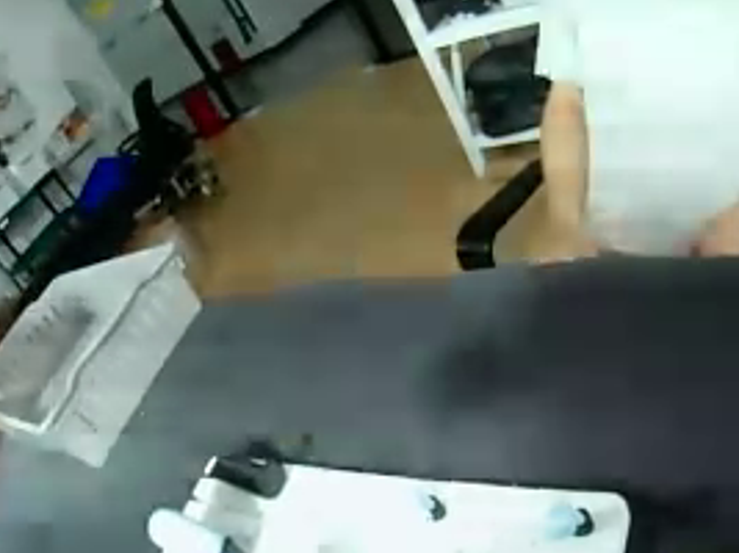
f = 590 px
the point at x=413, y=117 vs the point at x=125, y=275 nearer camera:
the point at x=125, y=275
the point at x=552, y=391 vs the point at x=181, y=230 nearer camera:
the point at x=552, y=391
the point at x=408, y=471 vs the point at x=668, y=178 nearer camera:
the point at x=408, y=471
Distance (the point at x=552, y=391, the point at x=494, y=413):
3.7 cm
